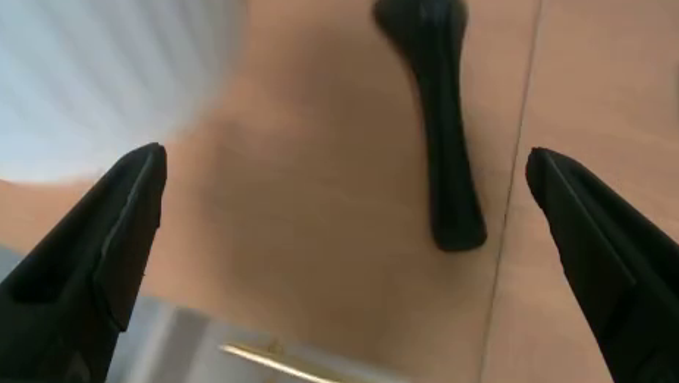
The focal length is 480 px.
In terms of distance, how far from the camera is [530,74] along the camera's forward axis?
0.825ft

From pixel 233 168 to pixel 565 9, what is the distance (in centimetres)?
20.6

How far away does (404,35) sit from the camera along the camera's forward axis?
9.81 inches

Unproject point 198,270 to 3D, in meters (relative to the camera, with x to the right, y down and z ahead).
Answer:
(-0.060, 0.034, 0.201)

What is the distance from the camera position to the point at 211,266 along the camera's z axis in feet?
0.663

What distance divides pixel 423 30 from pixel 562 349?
161 mm

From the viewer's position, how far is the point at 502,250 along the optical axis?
21.1 centimetres

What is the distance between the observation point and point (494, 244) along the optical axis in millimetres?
212

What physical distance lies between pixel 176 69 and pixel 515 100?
0.540 feet

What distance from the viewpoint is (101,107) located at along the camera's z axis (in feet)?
0.592

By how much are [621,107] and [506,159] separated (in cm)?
7.0

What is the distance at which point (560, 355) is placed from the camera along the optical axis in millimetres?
196

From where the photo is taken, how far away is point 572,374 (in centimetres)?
19.4

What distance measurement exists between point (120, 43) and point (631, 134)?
0.234 meters

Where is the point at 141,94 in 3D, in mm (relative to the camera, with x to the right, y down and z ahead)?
(-81, -40, 190)

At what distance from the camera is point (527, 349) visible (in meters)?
0.196

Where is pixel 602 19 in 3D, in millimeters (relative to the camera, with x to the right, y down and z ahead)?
(146, -96, 269)

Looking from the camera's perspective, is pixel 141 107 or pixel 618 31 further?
pixel 618 31

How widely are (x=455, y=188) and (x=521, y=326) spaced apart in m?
0.063
